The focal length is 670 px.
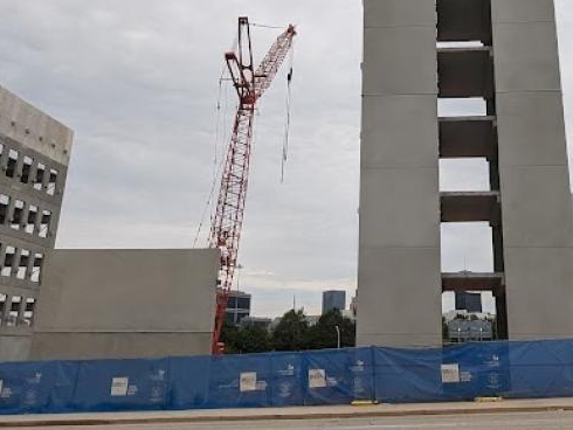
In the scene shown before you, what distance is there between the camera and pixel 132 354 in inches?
1414

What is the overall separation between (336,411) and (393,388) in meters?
2.73

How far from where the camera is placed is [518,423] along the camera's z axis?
15169 millimetres

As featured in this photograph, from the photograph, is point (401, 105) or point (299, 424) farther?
point (401, 105)

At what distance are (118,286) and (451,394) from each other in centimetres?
2013

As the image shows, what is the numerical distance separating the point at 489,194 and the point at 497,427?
1259 centimetres

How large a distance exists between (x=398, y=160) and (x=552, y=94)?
6699mm

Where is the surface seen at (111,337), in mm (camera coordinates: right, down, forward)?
(-8315, 5784, 36496)

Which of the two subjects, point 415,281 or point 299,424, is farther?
point 415,281

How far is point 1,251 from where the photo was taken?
61.5m

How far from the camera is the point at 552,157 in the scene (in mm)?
24634

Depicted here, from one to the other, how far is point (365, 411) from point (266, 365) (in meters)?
4.69

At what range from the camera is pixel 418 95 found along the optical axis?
26.7m

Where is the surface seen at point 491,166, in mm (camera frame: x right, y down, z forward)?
(9745, -2291, 30662)

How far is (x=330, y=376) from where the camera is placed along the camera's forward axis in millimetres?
23278

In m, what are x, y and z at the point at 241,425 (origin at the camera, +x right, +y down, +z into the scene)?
(-0.95, 5.17, 18.24)

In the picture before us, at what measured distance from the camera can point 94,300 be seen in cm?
3681

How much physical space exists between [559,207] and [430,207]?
15.9 ft

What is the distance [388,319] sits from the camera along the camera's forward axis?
25.5 m

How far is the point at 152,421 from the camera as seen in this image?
69.5ft
